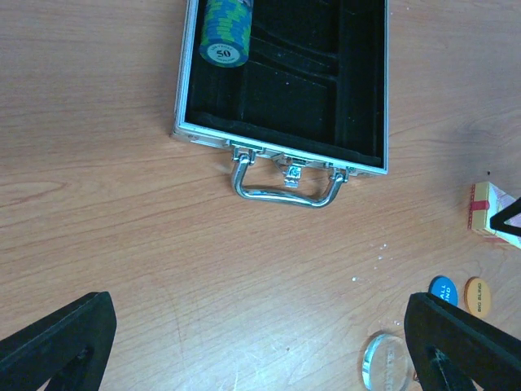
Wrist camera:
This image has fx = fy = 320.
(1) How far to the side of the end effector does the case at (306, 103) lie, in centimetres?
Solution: right by 4.5
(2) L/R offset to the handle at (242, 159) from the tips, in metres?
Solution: left by 0.013
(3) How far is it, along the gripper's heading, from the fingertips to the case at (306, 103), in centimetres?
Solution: 24.5
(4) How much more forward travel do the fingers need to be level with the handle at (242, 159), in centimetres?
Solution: 16.7
